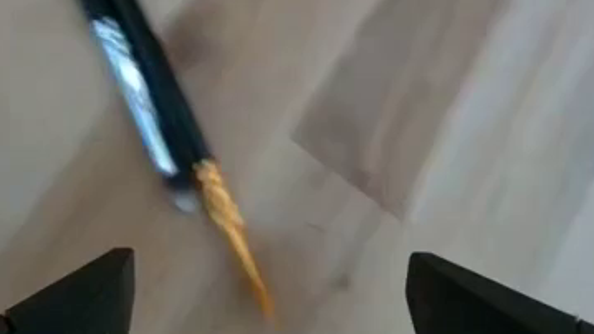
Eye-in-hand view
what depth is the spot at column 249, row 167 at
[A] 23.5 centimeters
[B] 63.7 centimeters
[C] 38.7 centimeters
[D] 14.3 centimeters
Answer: D
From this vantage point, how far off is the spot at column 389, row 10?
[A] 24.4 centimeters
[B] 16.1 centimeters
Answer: B
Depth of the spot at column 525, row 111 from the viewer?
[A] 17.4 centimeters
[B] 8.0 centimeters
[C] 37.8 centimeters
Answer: A
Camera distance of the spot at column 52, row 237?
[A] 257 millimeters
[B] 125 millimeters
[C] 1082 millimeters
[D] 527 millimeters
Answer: B
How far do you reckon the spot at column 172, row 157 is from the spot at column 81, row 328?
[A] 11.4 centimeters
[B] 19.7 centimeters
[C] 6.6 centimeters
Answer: C
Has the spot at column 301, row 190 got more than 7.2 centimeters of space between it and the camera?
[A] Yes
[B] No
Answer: A
